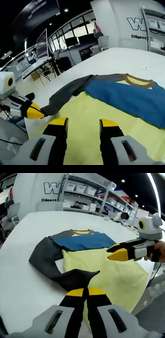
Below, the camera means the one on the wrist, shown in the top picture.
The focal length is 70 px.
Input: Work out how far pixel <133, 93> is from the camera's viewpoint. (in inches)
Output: 7.3 in.
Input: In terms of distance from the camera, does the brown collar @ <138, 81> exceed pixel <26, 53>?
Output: No.
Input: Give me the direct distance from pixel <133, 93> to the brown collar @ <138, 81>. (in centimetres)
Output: 8.5 cm.
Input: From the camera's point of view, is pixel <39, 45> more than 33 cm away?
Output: Yes.
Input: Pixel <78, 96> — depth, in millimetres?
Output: 245 mm.
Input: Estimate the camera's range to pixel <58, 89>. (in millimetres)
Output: 335 mm.
